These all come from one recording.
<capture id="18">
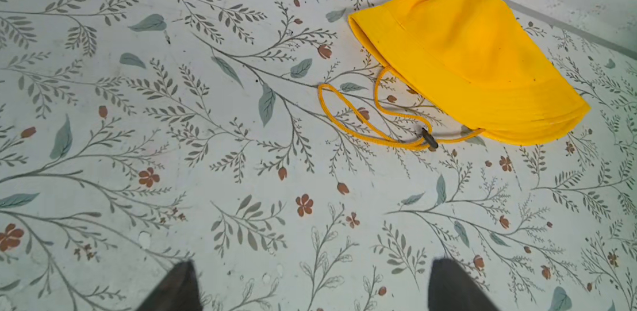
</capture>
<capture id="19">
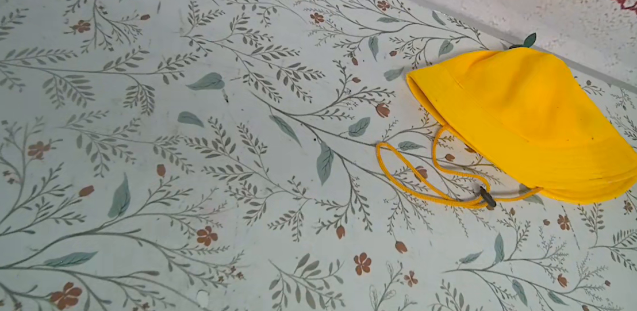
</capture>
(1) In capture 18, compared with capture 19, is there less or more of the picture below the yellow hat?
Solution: More.
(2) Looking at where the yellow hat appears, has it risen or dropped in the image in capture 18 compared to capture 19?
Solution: Risen.
